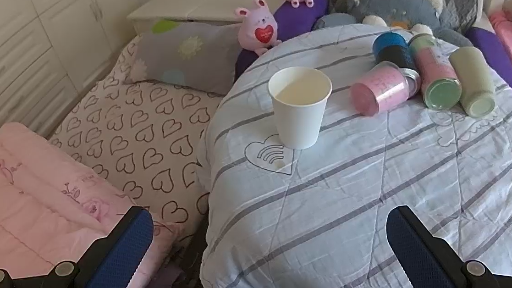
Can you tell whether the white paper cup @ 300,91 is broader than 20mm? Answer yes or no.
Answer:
yes
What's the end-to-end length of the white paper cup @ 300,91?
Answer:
That's around 100mm.
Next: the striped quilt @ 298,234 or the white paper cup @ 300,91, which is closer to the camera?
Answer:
It's the striped quilt.
